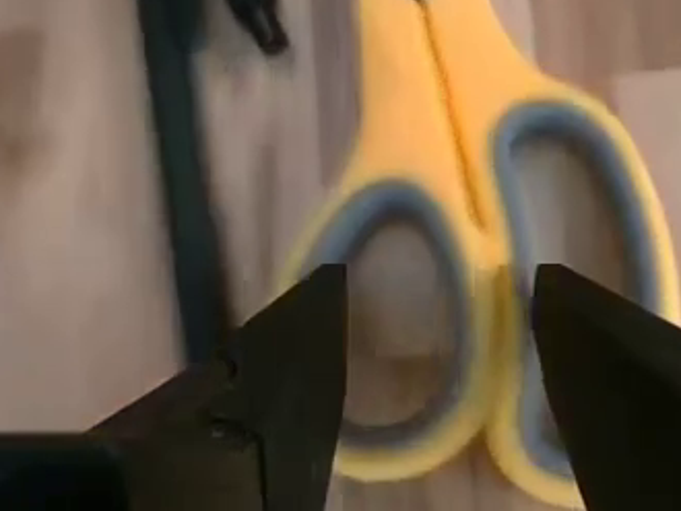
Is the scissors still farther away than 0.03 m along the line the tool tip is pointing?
Nope

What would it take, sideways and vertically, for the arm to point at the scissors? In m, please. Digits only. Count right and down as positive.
[0.002, -0.027]

